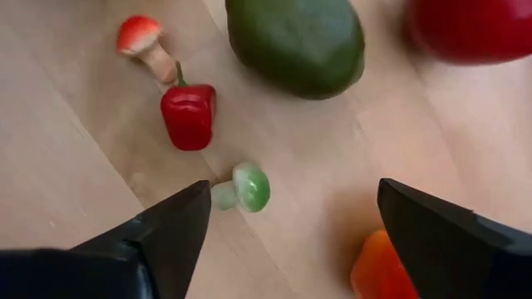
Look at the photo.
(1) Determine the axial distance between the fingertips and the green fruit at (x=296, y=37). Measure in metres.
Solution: Approximately 0.034 metres.
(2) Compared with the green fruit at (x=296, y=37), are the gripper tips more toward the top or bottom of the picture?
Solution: The gripper tips are nearer the bottom of the picture than the green fruit at (x=296, y=37).
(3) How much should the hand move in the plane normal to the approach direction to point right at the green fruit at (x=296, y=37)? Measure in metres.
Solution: Move 0.003 metres to the right and 0.060 metres up.
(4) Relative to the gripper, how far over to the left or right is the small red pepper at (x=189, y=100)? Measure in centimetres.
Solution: Looks like 5.0 centimetres to the left.
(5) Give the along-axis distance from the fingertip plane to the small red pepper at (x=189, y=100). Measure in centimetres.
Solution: It's 4.1 centimetres.
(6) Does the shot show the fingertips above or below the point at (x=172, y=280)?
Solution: The fingertips appear above the point at (x=172, y=280) in the shot.
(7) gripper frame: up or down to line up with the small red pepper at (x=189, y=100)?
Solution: The gripper should go up.
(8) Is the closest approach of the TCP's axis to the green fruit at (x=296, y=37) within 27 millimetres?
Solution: no
